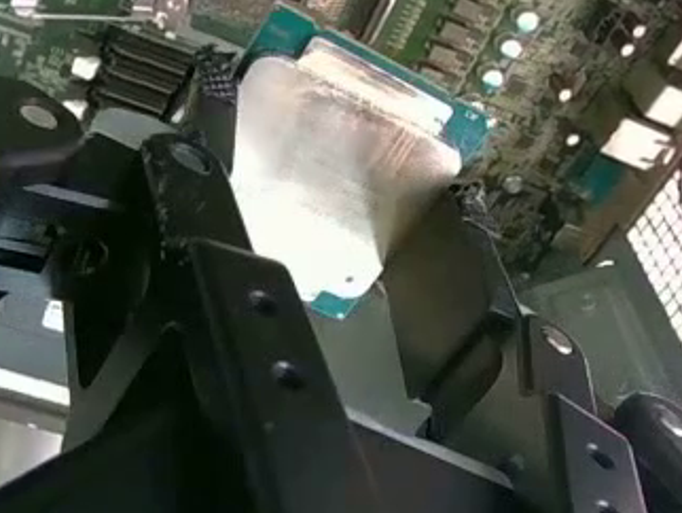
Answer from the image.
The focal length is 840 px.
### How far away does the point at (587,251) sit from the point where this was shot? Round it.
36 centimetres

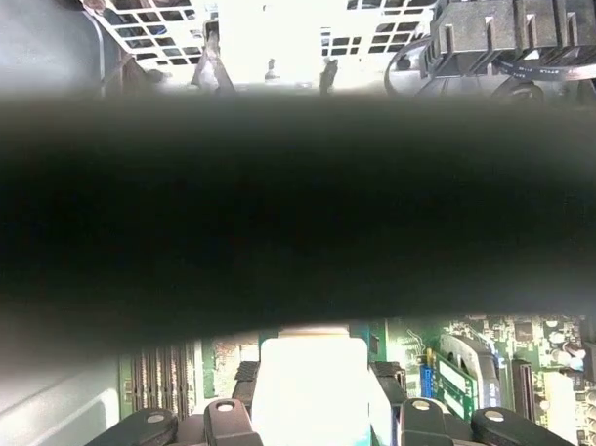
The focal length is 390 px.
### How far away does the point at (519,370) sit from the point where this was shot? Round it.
25 centimetres

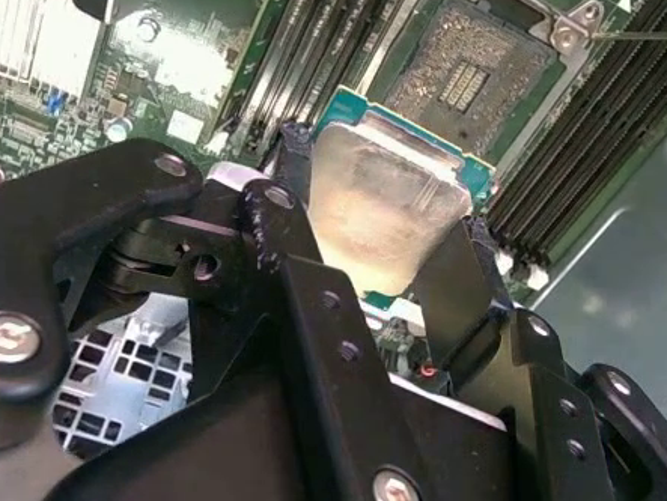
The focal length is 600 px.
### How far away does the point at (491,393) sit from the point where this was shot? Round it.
11 centimetres

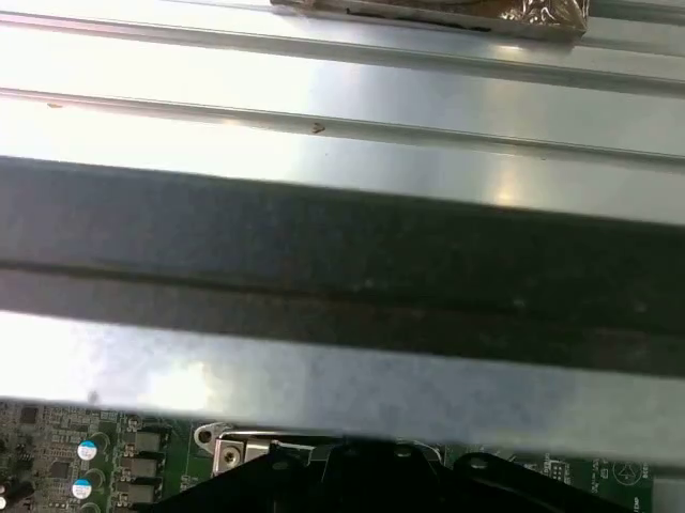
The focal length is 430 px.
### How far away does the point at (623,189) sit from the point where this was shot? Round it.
21 centimetres

